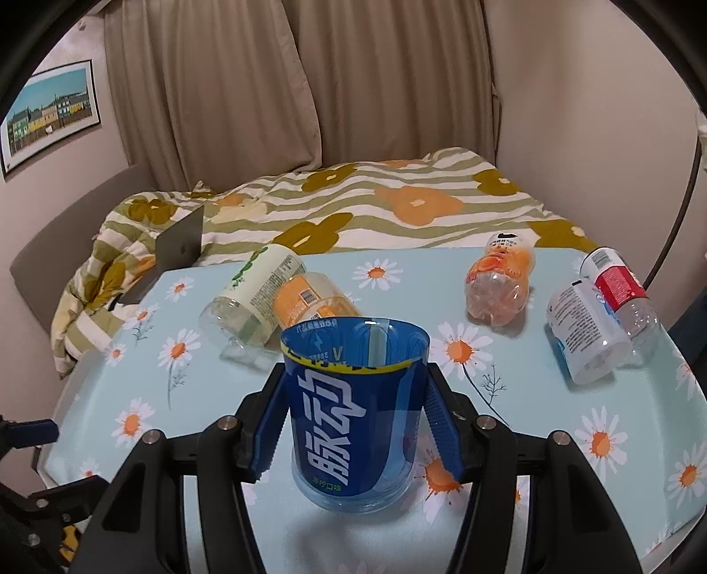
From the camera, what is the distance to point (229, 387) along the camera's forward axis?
0.711 ft

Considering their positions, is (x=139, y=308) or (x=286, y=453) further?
(x=139, y=308)

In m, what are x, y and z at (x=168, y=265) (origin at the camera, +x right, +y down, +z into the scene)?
(-0.532, -0.100, 0.644)

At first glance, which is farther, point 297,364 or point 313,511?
point 313,511

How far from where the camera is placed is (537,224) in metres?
0.509

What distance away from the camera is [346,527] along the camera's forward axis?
0.125m

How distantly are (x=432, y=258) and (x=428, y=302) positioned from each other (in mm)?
78

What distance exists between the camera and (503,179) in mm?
897

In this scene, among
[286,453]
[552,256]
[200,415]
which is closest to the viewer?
[286,453]

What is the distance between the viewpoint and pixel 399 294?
276 millimetres

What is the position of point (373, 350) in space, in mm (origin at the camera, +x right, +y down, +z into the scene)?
(10, 26, 140)

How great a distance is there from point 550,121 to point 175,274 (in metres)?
1.293

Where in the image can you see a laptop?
(181, 243)

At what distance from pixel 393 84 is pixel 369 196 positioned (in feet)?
2.768

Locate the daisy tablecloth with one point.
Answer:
(185,477)

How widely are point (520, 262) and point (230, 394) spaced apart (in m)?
0.279

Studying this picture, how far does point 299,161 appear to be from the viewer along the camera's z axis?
1.291 metres

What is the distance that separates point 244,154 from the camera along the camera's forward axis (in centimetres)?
128.3

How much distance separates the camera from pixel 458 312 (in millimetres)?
246
